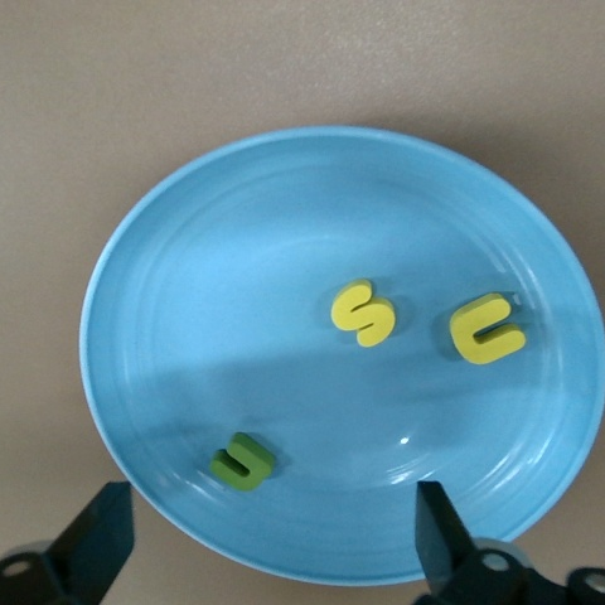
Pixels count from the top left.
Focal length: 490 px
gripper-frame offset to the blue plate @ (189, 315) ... 3.8 centimeters left, 5.6 centimeters up, 4.1 centimeters forward
